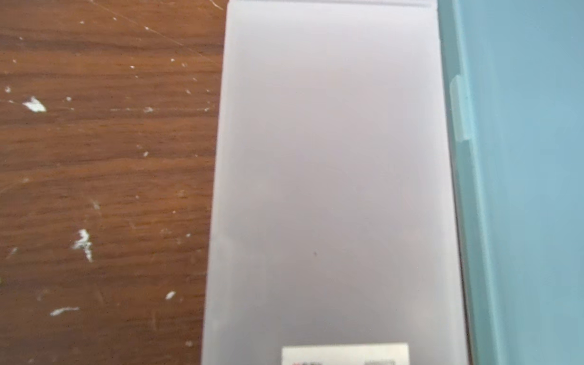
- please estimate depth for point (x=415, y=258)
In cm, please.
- about 8.8 centimetres
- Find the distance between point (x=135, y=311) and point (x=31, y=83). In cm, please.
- about 8.4 centimetres
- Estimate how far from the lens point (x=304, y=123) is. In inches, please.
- about 4.2 inches
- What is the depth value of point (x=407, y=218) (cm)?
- about 9.3 centimetres
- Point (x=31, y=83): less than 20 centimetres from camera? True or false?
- true
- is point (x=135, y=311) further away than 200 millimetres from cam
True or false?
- false
